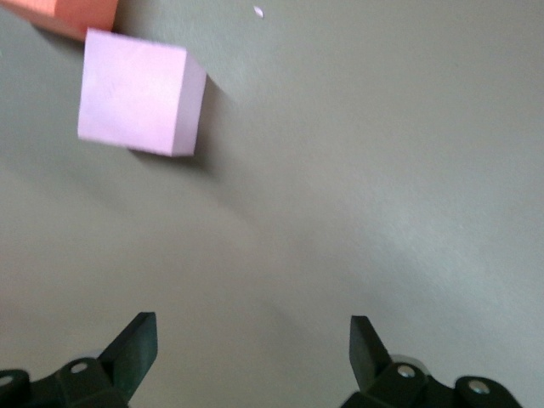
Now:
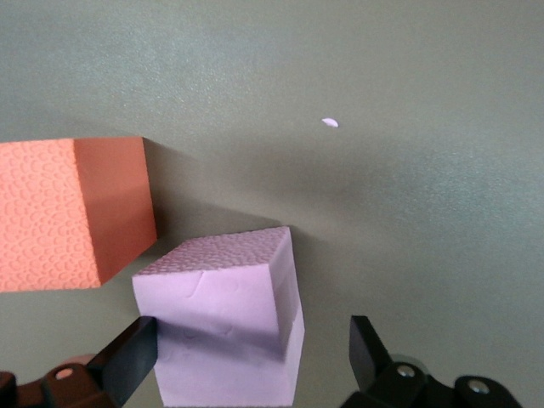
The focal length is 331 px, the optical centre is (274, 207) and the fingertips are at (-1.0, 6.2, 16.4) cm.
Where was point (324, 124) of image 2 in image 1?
[254, 10]
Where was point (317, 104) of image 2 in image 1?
out of view
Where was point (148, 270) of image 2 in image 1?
[102, 33]
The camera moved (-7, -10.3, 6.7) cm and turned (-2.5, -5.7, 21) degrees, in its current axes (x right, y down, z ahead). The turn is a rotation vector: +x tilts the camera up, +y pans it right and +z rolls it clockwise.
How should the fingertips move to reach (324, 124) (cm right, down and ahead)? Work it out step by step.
In image 1: (254, 10)
Lens distortion: small
With the camera's turn undone = (254, 10) rotated by (2.5, 5.7, -21) degrees = (213, 7)
Parallax in y = 7 - 124 = -117 px
Pixels from centre = 7 - 207 = -200 px
Depth = (focal length * move down - pixels from centre * move ahead) / parallax = (331 * (-10.3) - (-200) * 6.7) / (-117) = (-3409.3 - (-1340)) / (-117) = -2069.3 / (-117) = 17.7 cm
Right of the camera = (x - centre x) * depth / focal length = (324 - 274) * 17.7 / 331 = 2.7 cm
Down from the camera = (y - centre y) * depth / focal length = (124 - 207) * 17.7 / 331 = -4.4 cm
From the fingertips = (right, down, depth) - fingertips = (2.7, -4.4, 17.7) - (-1.0, 6.2, 16.4) = (3.7, -10.6, 1.3) cm
Is that point where the fingertips would close? no
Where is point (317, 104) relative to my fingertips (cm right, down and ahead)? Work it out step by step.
In image 1: out of view, so can't triangulate
Depth ≈ 17.2 cm
Right of the camera = (x - centre x) * depth / focal length = (317 - 274) * 17.2 / 331 = 2.2 cm
Down from the camera = (y - centre y) * depth / focal length = (104 - 207) * 17.2 / 331 = -5.4 cm
From the fingertips = (right, down, depth) - fingertips = (2.2, -5.4, 17.2) - (-1.0, 6.2, 16.4) = (3.2, -11.6, 0.8) cm
Is that point where the fingertips would close? no
